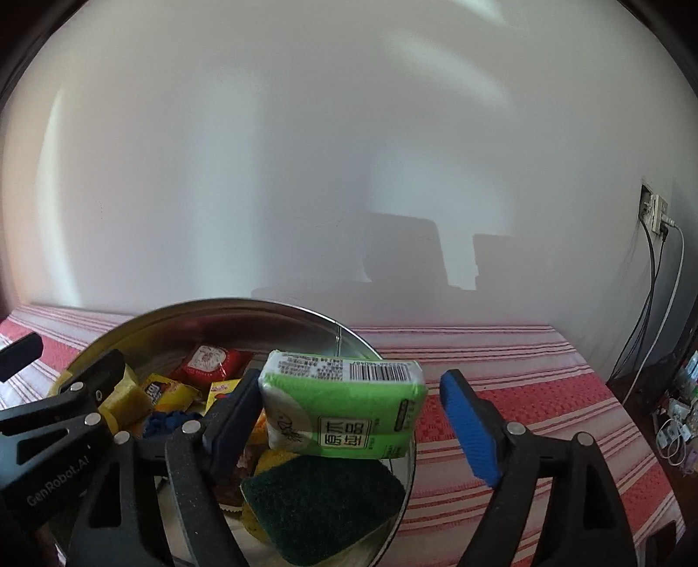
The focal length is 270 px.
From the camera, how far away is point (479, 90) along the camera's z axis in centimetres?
17.2

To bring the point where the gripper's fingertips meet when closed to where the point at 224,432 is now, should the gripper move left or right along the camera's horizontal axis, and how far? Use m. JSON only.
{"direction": "left", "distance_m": 0.037}

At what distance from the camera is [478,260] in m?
0.252

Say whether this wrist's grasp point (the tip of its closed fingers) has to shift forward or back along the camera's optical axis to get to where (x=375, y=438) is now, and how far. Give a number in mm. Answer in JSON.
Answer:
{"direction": "back", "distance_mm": 32}

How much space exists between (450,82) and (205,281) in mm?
314

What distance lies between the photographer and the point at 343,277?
0.264 m

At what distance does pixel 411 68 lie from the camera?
16.9 cm

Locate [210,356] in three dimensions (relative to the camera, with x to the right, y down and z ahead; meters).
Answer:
(-0.101, 0.045, 0.182)

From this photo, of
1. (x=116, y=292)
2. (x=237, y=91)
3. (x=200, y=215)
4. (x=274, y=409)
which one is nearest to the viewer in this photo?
(x=274, y=409)

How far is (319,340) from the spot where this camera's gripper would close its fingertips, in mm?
82

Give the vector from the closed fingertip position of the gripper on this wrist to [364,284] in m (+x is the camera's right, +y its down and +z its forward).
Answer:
(0.016, -0.048, 0.138)

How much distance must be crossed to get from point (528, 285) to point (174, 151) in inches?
15.98

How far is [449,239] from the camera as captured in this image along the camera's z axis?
0.243 meters

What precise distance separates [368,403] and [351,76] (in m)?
0.238

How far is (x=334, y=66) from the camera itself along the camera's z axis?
17.1cm

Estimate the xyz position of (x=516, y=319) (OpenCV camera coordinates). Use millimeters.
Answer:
(205, 30, 284)

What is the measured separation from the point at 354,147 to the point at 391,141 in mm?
32

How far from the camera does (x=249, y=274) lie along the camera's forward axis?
0.870 ft

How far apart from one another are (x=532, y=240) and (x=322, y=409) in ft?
0.890

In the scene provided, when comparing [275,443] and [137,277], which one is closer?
[275,443]

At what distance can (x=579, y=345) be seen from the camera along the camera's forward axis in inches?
12.01

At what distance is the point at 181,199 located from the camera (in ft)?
0.747

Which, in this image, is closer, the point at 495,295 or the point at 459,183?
the point at 459,183

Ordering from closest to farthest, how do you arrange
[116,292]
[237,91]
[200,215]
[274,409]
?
[274,409] < [237,91] < [200,215] < [116,292]

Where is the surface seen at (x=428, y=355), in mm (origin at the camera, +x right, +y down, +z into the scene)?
(79, 58, 253)

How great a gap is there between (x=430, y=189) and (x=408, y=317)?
133 mm
